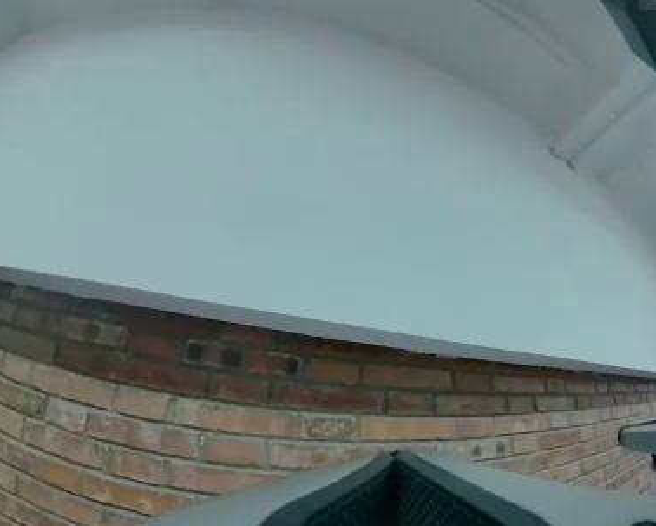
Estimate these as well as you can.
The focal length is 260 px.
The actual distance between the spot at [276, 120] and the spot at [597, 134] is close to 187.5 cm.
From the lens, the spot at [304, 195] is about 57.3 cm away.
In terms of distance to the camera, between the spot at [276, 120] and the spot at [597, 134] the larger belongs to the spot at [597, 134].
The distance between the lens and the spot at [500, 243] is 64.6 cm.
